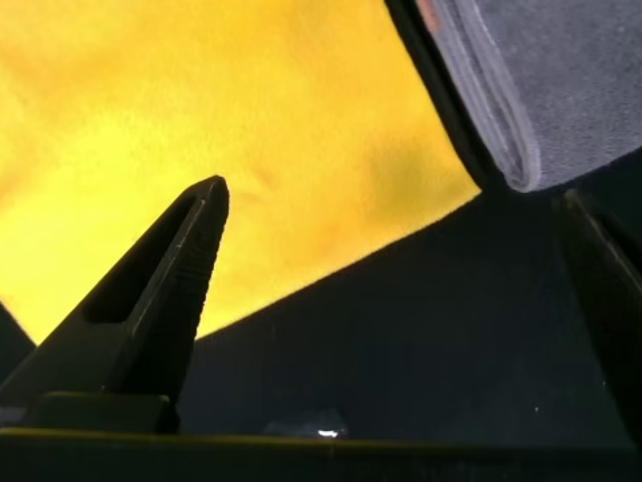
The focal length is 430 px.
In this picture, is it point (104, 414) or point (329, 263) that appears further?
point (329, 263)

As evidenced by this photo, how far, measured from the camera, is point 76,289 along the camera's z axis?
27.3 cm

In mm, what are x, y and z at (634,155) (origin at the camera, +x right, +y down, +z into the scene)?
(157, -43, 205)

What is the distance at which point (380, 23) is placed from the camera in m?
0.201

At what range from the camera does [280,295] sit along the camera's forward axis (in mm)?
254

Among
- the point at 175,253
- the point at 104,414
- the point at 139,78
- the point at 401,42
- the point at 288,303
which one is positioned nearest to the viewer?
the point at 104,414

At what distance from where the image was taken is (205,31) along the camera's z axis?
214mm

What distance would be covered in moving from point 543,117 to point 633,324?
4.65 inches

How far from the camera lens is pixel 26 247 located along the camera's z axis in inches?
10.49

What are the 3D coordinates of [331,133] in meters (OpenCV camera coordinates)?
(0.006, -0.055, 0.221)

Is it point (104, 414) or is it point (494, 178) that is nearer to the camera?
point (104, 414)

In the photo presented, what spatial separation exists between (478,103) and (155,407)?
0.603 feet

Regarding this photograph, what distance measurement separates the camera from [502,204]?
22.0cm

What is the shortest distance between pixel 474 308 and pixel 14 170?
0.887 feet

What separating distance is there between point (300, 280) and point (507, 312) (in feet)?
0.395

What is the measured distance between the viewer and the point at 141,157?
23.9 cm

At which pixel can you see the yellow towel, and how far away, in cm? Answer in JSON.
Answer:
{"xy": [198, 121], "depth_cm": 22.9}

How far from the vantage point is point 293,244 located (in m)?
0.243
